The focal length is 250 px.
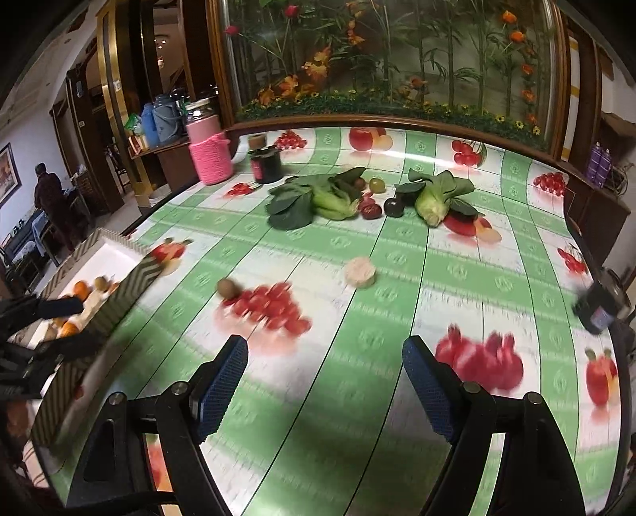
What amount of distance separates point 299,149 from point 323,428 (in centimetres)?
53.4

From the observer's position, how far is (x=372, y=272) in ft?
0.72

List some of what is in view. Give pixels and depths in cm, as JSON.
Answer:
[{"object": "brown round fruit", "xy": [227, 287], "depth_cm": 22.1}]

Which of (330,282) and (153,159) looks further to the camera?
(153,159)

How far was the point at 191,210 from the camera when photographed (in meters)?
0.39

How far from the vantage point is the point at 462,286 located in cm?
22.2

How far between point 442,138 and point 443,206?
0.20m

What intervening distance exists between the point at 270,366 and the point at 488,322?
19.8 centimetres

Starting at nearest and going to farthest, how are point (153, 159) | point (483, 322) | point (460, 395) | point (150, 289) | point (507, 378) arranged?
point (460, 395) < point (507, 378) < point (483, 322) < point (150, 289) < point (153, 159)

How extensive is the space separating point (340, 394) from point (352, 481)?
67 mm

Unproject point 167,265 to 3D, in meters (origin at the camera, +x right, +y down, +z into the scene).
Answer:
(-0.214, -0.010, 0.284)

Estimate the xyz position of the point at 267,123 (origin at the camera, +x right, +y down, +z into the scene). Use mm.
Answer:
(-305, -805, 1114)

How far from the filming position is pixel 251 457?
5.07 inches

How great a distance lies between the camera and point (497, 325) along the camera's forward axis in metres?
0.18

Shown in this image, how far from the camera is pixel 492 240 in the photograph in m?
0.27

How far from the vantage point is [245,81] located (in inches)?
41.30

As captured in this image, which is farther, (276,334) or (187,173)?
(187,173)

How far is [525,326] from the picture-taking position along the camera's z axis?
0.580ft
